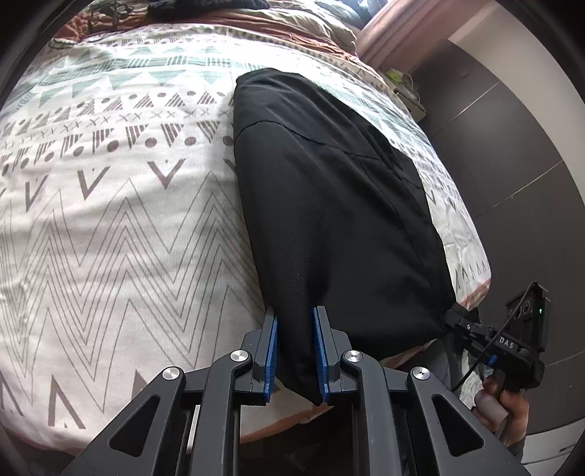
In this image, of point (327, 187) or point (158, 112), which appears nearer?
point (327, 187)

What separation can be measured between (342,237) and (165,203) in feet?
0.485

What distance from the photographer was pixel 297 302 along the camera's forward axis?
117mm

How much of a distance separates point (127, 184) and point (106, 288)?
0.306ft

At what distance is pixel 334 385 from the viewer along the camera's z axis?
67mm

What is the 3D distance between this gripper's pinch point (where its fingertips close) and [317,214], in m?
0.069

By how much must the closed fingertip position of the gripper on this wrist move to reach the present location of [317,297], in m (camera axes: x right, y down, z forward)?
(0.014, -0.008, 0.004)

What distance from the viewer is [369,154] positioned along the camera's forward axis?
23.2 centimetres

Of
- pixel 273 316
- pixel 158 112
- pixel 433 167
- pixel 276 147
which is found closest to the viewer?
pixel 273 316

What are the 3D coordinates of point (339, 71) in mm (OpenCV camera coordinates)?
(148, -596, 542)

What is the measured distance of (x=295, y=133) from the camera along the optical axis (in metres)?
0.179

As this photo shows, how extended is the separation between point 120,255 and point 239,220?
105mm

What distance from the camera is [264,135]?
6.17 inches

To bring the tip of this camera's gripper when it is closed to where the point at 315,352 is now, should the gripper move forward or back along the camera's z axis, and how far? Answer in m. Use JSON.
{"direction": "back", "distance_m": 0.025}

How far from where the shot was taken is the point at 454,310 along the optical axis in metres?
0.221

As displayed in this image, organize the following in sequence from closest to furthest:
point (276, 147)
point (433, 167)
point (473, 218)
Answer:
point (276, 147) → point (433, 167) → point (473, 218)

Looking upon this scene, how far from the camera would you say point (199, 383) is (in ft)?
0.215

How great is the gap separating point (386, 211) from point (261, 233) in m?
0.134

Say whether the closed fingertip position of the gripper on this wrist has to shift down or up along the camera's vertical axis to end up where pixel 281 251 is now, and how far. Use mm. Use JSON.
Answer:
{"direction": "up", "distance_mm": 36}

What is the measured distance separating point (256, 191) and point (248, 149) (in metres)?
0.041

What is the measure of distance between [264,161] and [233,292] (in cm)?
9.8

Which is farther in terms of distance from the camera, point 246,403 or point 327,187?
point 327,187

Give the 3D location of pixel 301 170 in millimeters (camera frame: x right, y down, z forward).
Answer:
(6, -62, 158)

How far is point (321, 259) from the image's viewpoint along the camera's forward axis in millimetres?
146

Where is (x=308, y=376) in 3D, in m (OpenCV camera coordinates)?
(0.008, 0.064, 0.104)

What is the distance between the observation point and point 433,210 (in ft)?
1.296

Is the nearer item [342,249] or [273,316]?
[273,316]
